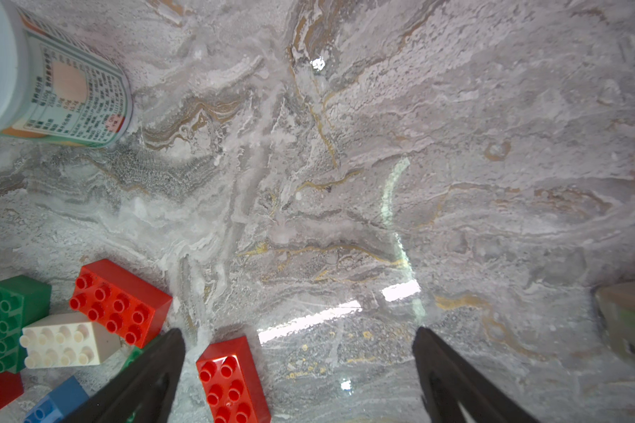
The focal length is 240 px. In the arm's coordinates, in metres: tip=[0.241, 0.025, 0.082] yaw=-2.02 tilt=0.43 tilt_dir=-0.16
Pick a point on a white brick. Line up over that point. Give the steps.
White brick: at (64, 339)
Spot straight below the gripper: (312, 279)
Offset right in the picture ~ -0.180 m
Offset up in the picture ~ -0.045 m
Picture right, in the arm's axes = (cos(yaw), sin(yaw)) = (cos(-2.02), sin(-2.02)) = (-0.434, -0.901)
Picture up, in the arm's axes = (-sin(yaw), cos(yaw)) = (0.901, -0.434)
Move = offset right * picture right + offset up * picture up = -0.180 * (-0.434, -0.901) + (-0.045) * (0.901, -0.434) = (0.038, 0.182) m
Goal = tip + move = (0.241, 0.025) + (0.038, 0.182) = (0.279, 0.207) m
Length of the move = sqrt(0.038**2 + 0.182**2) = 0.186 m
Lined up before the move (within 0.02 m)? 0.186 >= 0.02, so no
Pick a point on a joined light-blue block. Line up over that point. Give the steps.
Joined light-blue block: at (69, 395)
Spot straight below the gripper: (312, 279)
Offset right in the picture ~ -0.202 m
Offset up in the picture ~ -0.102 m
Picture right, in the arm's axes = (cos(yaw), sin(yaw)) = (cos(-2.02), sin(-2.02)) = (-0.434, -0.901)
Picture up, in the arm's axes = (-sin(yaw), cos(yaw)) = (0.901, -0.434)
Move = offset right * picture right + offset up * picture up = -0.202 * (-0.434, -0.901) + (-0.102) * (0.901, -0.434) = (-0.004, 0.226) m
Goal = tip + move = (0.241, 0.025) + (-0.004, 0.226) = (0.237, 0.251) m
Length of the move = sqrt((-0.004)**2 + 0.226**2) = 0.226 m
Lined up before the move (within 0.02 m)? 0.226 >= 0.02, so no
